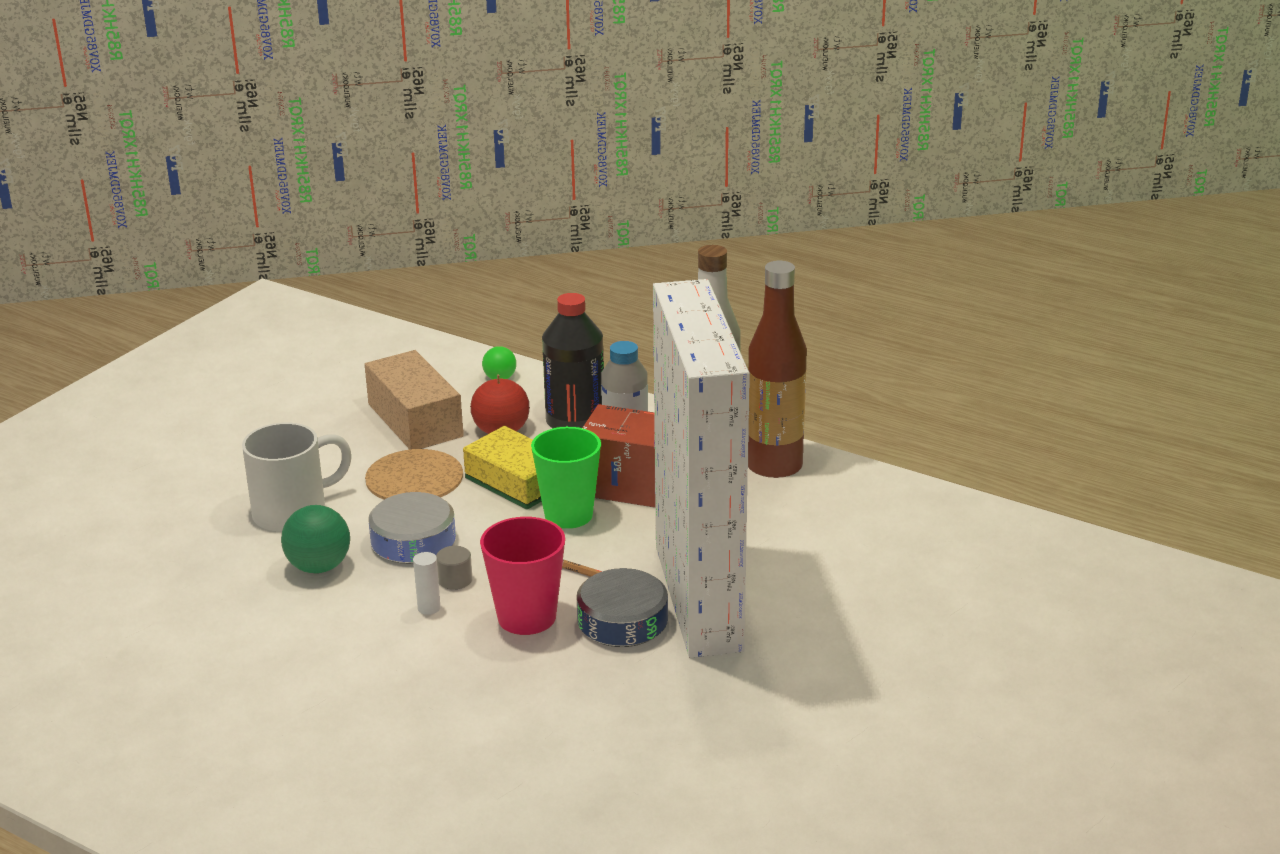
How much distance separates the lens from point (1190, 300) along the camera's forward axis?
430.3 centimetres

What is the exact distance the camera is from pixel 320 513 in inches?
70.81

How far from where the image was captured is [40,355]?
163.18 inches

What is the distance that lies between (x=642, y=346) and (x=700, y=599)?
249.6cm

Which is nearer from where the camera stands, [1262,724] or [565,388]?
[1262,724]

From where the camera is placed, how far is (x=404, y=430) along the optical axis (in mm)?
2023

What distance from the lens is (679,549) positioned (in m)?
1.70

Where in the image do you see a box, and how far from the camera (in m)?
(701, 465), 1.599 m

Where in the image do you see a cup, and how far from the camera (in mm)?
(567,474), 1846 mm

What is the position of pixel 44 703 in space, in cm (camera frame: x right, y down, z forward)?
(-52.9, 24.6, 165.8)

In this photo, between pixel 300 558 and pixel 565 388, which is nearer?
pixel 300 558

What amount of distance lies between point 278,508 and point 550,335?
1.147 feet

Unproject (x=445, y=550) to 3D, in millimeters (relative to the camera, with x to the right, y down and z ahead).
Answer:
(-188, 119, 1805)

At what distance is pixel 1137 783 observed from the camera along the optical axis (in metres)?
1.55

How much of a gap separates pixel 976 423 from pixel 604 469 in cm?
205.2

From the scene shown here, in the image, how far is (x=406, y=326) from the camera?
227.9cm

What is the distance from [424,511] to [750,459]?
0.36 m

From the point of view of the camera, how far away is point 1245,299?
14.119 ft

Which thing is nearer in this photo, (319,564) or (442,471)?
(319,564)
